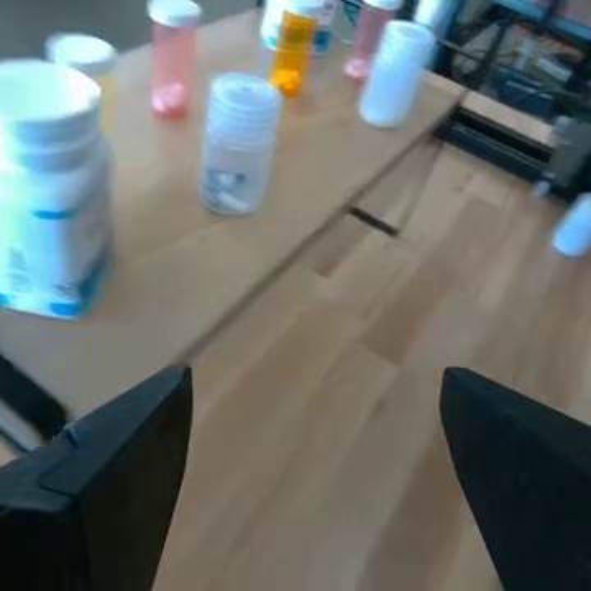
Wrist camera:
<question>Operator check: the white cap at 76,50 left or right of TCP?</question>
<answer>left</answer>
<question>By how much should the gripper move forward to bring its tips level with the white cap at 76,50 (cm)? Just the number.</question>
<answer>16.0</answer>
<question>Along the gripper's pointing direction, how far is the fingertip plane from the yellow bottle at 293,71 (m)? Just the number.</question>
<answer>0.297</answer>
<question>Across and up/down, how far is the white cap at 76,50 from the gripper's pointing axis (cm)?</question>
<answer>left: 10.0 / up: 7.9</answer>
